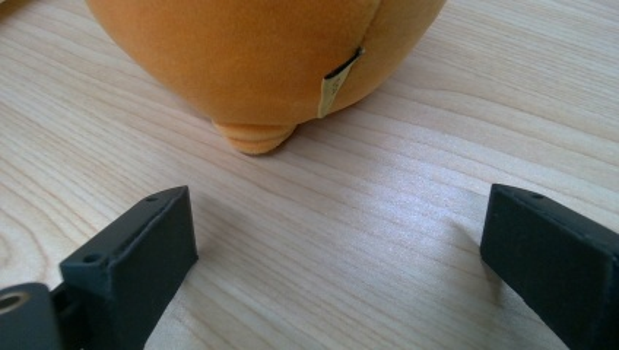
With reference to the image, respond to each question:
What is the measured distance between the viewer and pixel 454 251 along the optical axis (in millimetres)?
102

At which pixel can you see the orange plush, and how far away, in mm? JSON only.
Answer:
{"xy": [254, 50], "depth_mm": 68}

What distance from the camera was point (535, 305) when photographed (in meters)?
0.072

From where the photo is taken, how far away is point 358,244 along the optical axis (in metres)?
0.104

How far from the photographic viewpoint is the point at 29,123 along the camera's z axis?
0.126m

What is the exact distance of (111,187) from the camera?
0.373 feet

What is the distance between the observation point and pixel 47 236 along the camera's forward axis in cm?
10.5

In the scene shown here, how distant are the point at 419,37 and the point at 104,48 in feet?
0.462

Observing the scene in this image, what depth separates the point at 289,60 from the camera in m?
0.071

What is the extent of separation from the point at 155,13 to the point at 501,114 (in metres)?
0.126

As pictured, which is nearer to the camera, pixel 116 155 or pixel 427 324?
pixel 427 324

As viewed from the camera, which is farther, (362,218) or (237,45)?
(362,218)

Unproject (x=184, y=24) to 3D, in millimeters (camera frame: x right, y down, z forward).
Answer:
(-25, -31, 64)

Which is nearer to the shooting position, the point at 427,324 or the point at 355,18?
the point at 355,18

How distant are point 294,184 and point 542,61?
4.89 inches

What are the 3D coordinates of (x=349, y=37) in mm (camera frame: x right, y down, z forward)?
(9, -30, 67)

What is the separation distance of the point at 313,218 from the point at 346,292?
0.085 feet

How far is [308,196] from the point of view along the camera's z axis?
0.111 meters
